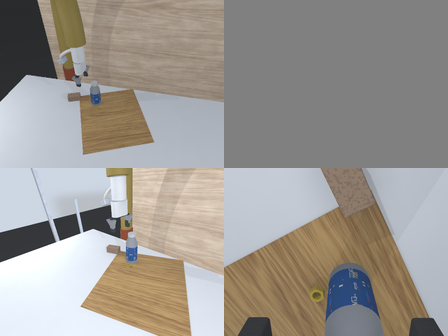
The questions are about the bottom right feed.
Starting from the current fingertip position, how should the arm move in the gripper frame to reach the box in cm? right 0.8, then up 5.8, then forward 11.0
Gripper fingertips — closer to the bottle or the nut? bottle
